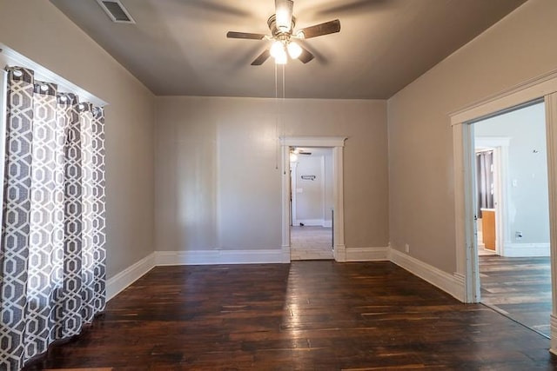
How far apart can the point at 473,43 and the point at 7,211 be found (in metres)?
4.26

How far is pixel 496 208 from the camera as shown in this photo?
4.96 m

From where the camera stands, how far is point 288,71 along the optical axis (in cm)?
343

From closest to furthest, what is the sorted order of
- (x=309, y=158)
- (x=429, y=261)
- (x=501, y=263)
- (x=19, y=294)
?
1. (x=19, y=294)
2. (x=429, y=261)
3. (x=501, y=263)
4. (x=309, y=158)

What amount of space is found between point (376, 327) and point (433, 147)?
2.36 metres

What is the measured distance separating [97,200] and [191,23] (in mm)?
1929

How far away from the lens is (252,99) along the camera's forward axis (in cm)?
449

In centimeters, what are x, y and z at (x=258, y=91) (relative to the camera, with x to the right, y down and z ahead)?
(-33, -150, 418)

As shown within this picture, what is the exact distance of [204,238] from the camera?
4426mm

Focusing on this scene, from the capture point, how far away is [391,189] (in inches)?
180

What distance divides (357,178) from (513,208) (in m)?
2.99

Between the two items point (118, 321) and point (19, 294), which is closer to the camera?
point (19, 294)

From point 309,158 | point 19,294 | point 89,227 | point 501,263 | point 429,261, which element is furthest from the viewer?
point 309,158

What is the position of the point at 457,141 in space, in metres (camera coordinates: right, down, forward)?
(2.05, -0.51, 3.00)

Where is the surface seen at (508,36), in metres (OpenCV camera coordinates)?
(2.07, -1.34, 2.35)

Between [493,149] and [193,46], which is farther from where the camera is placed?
[493,149]

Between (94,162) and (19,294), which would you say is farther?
(94,162)

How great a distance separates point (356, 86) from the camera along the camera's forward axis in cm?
399

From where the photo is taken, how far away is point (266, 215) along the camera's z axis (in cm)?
453

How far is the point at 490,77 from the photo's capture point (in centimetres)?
256

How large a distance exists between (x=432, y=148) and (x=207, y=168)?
3387mm

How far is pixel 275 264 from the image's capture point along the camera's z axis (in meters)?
4.41

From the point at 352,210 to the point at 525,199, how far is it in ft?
10.7
